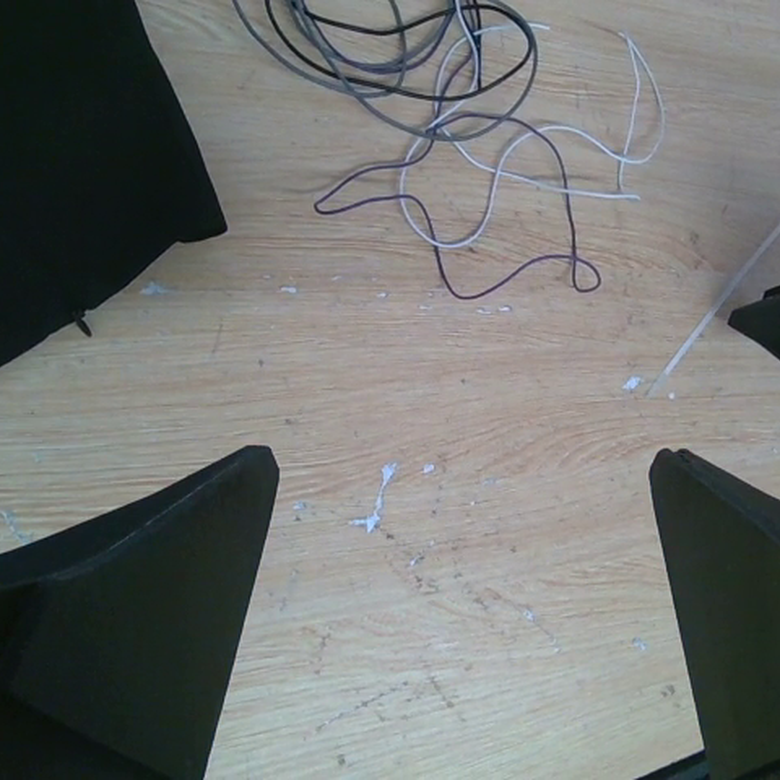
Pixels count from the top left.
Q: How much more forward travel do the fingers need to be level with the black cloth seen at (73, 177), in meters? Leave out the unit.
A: 0.167
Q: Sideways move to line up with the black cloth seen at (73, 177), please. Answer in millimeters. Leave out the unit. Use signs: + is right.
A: -163
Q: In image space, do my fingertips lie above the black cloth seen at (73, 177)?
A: no
